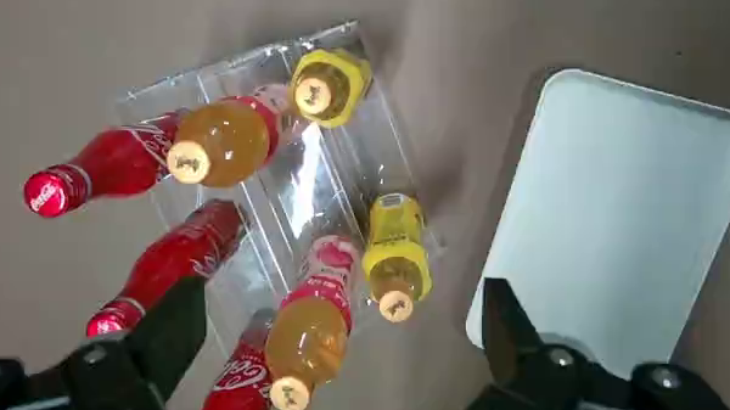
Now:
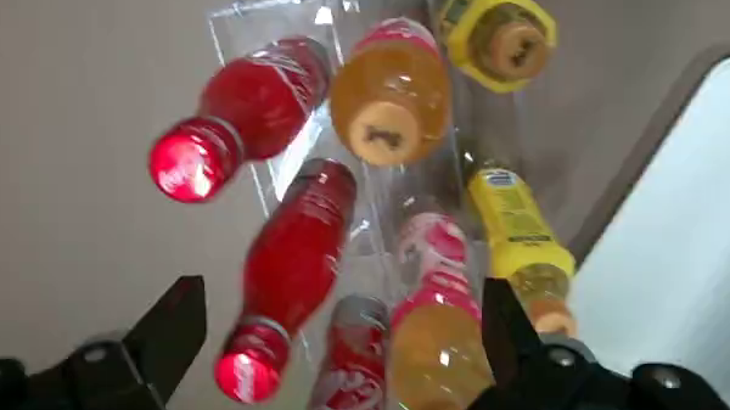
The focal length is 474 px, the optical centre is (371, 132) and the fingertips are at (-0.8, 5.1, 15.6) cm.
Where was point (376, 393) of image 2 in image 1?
[261, 373]
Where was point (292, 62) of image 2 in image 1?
[150, 126]
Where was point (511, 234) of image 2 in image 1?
[378, 239]
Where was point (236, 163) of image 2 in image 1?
[86, 193]
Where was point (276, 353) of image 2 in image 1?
[131, 318]
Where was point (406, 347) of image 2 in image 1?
[277, 332]
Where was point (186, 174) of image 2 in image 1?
[45, 198]
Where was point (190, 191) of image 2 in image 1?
[49, 209]
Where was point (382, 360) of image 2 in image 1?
[265, 348]
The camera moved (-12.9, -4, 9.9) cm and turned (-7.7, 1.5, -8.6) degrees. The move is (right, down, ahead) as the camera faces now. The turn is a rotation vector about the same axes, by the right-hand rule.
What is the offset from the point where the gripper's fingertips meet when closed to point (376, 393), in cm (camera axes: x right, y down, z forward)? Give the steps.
Match in image 1: (261, 373)
Lens distortion: small
With the camera's turn undone = (261, 373) rotated by (7.7, -1.5, 8.6) degrees = (226, 280)
Shift in x = 226 - 376 = -150 px
Pixels from centre = 226 - 371 = -145 px
Depth = (focal length × move right - pixels from centre × move ahead) / shift = (474 × (-12.9) - (-145) × 9.9) / (-150) = (-6114.6 - (-1435.5)) / (-150) = -4679.1 / (-150) = 31.2 cm
Right of the camera ≈ 0.3 cm
Down from the camera ≈ 17.4 cm
Offset = (right, down, depth) - fingertips = (0.3, 17.4, 31.2) - (-0.8, 5.1, 15.6) = (1.1, 12.3, 15.6) cm
Between the fingers? no
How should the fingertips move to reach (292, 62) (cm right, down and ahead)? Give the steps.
Match in image 1: (150, 126)
Lens distortion: small
With the camera's turn undone = (150, 126) rotated by (7.7, -1.5, 8.6) degrees = (139, 26)
Shift in x = 139 - 292 = -153 px
Pixels from centre = 139 - 371 = -232 px
Depth = (focal length × move right - pixels from centre × move ahead) / shift = (474 × (-12.9) - (-232) × 9.9) / (-153) = (-6114.6 - (-2296.8)) / (-153) = -3817.8 / (-153) = 25.0 cm
Right of the camera = (x - centre x) × depth / focal length = (292 - 371) × 25.0 / 474 = -4.2 cm
Down from the camera = (y - centre y) × depth / focal length = (62 - 132) × 25.0 / 474 = -3.7 cm
Offset = (right, down, depth) - fingertips = (-4.2, -3.7, 25.0) - (-0.8, 5.1, 15.6) = (-3.4, -8.8, 9.4) cm
Between the fingers? no
